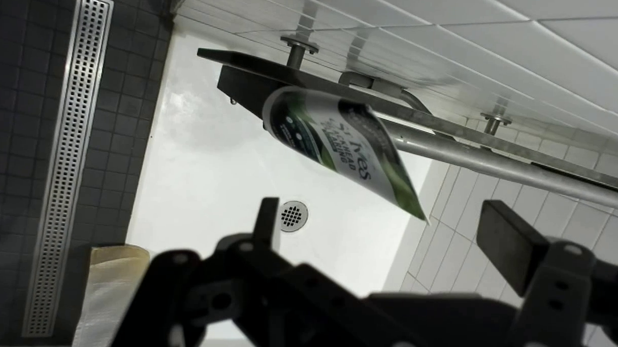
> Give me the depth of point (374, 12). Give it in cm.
Roughly 27.7 centimetres.
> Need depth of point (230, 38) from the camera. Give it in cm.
Roughly 96.8 centimetres.
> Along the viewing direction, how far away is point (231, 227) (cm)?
Roughly 119.9 centimetres.
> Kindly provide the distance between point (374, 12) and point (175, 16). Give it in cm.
Roughly 76.5 centimetres.
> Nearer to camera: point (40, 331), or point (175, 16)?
Point (175, 16).
